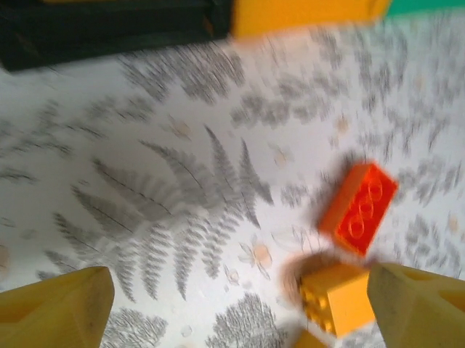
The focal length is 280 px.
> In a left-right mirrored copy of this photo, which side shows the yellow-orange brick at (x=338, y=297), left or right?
left
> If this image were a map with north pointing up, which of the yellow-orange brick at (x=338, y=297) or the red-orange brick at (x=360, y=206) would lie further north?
the red-orange brick
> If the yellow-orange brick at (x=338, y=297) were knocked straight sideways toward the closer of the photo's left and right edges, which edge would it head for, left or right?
right
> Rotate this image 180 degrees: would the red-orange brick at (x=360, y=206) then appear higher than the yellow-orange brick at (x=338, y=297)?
no
